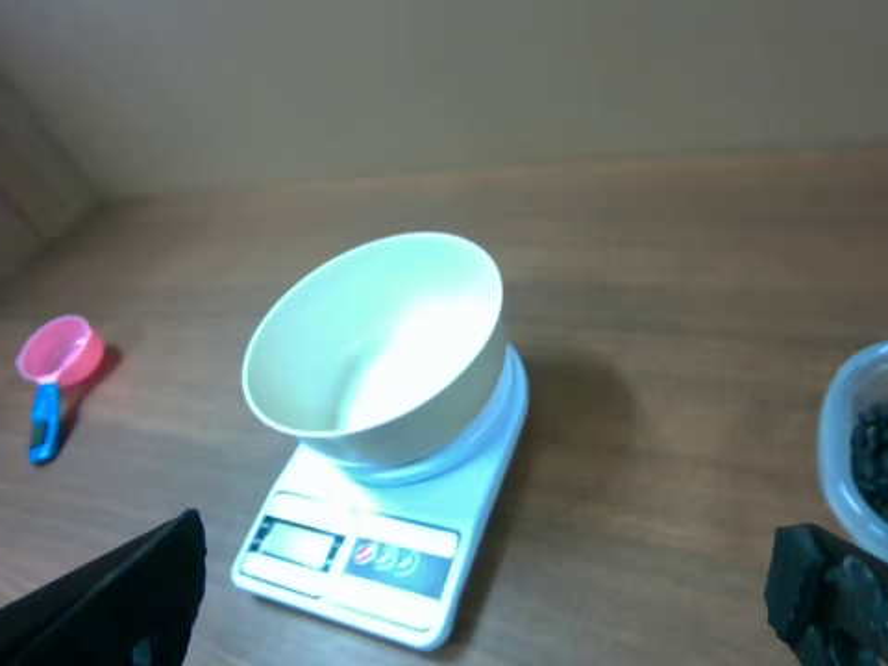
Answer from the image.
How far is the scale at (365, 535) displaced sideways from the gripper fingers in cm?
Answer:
Roughly 8.0 centimetres to the left for the scale at (365, 535).
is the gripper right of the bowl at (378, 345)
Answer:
yep
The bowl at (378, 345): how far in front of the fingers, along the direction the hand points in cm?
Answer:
32.1 centimetres forward.
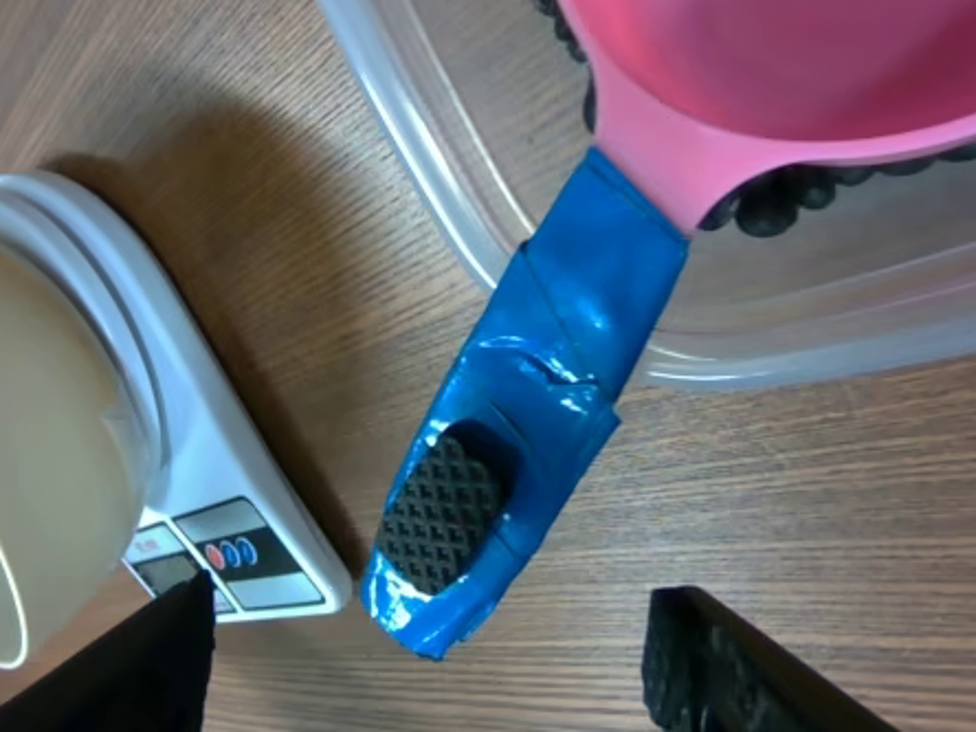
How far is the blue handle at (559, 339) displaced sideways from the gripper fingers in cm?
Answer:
Roughly 1.6 centimetres to the right for the blue handle at (559, 339).
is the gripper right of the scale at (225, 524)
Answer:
yep
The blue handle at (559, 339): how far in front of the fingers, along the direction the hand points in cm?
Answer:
1.5 centimetres forward.
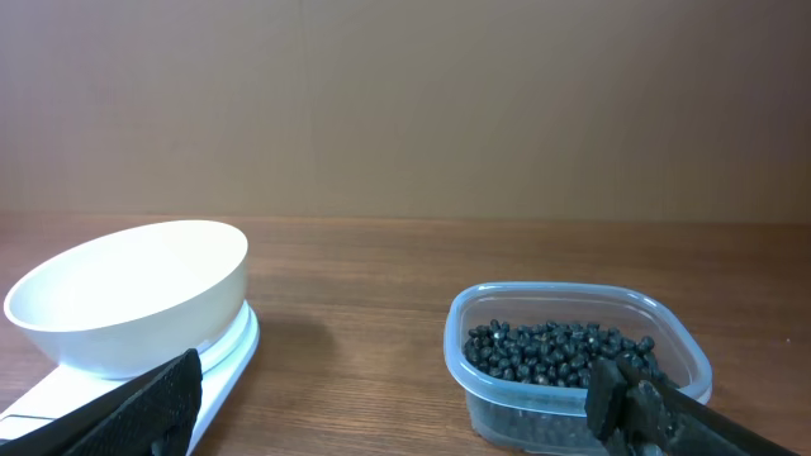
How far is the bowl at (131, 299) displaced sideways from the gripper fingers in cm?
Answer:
Roughly 25.3 centimetres to the left for the bowl at (131, 299).
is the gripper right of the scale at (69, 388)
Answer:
yep
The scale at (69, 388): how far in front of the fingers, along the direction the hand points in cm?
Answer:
16.2 centimetres forward.
